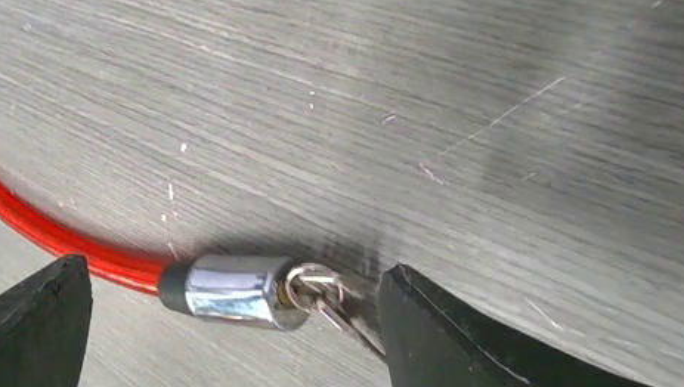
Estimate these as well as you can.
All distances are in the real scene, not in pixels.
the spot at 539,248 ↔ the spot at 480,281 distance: 2.0 cm
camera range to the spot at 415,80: 17.1 cm
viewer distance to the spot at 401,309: 13.1 cm
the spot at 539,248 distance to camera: 17.2 cm
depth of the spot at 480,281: 18.5 cm
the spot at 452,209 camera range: 18.1 cm
